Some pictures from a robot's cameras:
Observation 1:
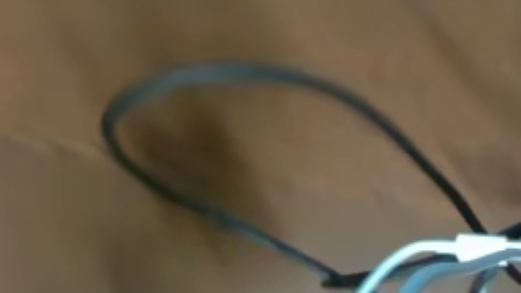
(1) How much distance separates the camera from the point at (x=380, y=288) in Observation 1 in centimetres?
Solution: 46.6 cm
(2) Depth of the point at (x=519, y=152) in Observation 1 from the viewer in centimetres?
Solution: 43.6 cm
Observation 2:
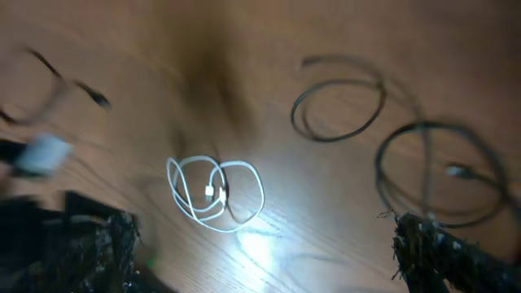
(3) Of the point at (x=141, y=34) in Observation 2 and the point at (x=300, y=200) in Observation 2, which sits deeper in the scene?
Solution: The point at (x=141, y=34) in Observation 2
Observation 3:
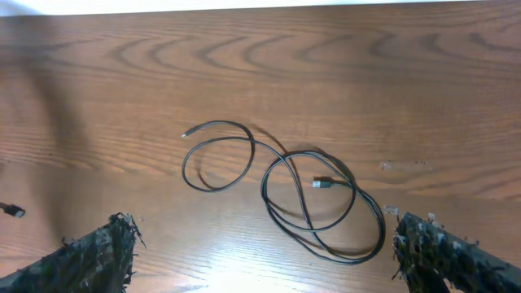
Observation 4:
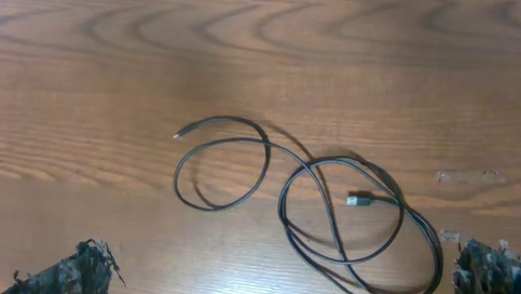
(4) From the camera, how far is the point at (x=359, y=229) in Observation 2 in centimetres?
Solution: 39.4 cm
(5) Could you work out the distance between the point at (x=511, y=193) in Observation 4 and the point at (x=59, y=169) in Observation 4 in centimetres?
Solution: 63.7 cm
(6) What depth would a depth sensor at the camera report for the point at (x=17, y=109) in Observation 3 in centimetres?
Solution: 58.7 cm
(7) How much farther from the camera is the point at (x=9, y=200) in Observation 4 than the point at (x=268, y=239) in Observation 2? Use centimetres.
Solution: 12.4 cm
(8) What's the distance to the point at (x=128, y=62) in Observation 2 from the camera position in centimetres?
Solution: 50.9 cm
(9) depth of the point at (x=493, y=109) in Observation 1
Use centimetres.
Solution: 44.8 cm
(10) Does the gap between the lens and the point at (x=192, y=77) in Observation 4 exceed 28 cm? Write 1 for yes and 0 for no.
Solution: 1
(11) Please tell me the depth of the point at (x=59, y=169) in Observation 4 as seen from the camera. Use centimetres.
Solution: 54.8 cm
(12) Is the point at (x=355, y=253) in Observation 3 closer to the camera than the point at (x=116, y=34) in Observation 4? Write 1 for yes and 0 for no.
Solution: 1
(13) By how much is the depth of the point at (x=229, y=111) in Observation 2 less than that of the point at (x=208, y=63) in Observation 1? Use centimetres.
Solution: 11.0 cm
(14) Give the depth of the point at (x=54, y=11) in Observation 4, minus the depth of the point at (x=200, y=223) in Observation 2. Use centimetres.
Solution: 13.5 cm
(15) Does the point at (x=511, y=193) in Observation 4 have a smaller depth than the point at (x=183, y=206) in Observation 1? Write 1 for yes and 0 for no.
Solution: 1
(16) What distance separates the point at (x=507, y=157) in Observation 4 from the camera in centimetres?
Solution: 42.9 cm
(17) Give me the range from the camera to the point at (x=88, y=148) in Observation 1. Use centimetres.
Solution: 60.3 cm
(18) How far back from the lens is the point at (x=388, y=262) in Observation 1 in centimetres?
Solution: 46.6 cm
